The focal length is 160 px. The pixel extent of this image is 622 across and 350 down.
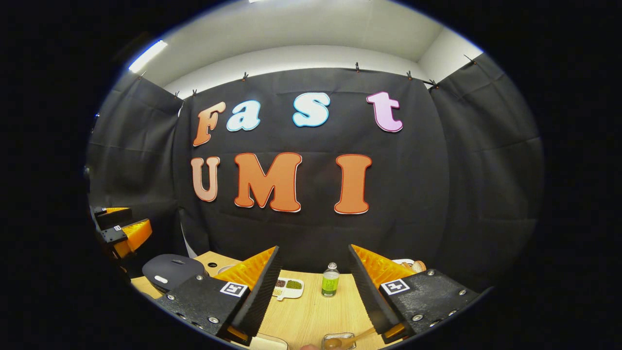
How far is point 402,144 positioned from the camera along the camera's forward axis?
2.331 ft

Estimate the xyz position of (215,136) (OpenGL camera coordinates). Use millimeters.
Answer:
(-584, 286, -784)

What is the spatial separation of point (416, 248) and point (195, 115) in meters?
1.712

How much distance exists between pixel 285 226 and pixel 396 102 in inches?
40.32

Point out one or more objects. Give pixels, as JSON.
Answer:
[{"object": "small clear container", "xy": [337, 340]}, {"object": "cooker", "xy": [168, 271]}]

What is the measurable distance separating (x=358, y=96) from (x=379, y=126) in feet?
0.808

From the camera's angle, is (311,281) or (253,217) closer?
(311,281)

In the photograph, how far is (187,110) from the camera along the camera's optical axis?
787 millimetres

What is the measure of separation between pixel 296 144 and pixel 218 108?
0.637 metres

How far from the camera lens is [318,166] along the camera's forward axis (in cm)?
73.8

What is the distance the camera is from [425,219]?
64.2cm

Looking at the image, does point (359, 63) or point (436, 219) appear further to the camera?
point (359, 63)

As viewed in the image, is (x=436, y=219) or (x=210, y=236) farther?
(x=210, y=236)

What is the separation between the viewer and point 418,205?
65.9 cm

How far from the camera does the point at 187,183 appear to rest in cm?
77.8

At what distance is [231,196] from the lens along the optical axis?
75.7 cm

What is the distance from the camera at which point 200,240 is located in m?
0.770

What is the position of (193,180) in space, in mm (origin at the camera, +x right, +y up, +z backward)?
(-734, -15, -770)
